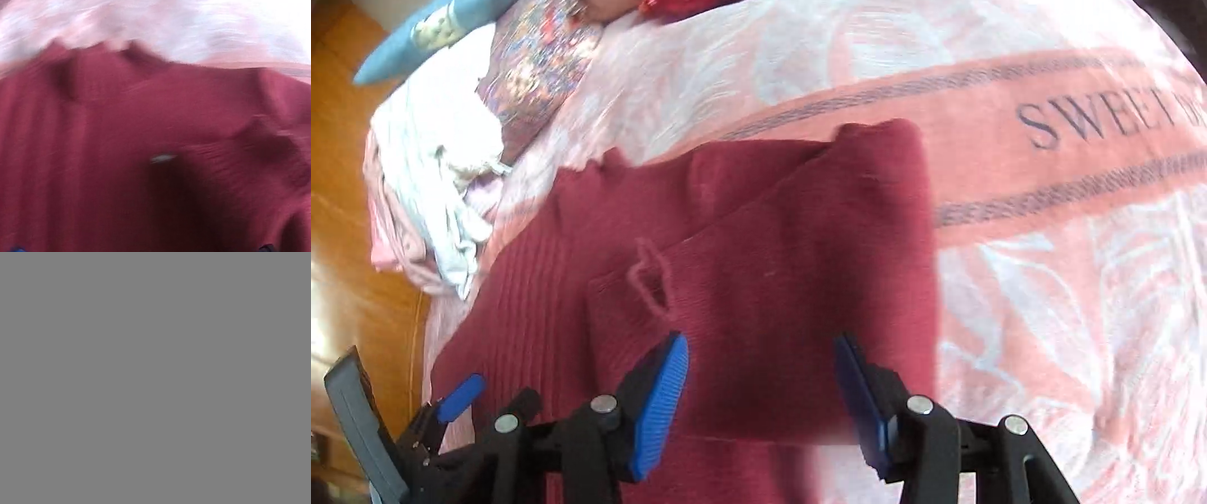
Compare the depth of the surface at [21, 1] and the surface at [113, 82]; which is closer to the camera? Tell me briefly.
Looks like the surface at [113, 82].
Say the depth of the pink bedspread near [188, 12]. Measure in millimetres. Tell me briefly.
Maybe 380 mm.
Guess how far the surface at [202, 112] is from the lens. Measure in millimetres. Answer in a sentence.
I'd say 239 mm.
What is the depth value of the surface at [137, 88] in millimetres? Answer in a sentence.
It's about 257 mm away.
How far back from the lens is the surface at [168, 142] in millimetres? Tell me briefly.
220 mm, roughly.
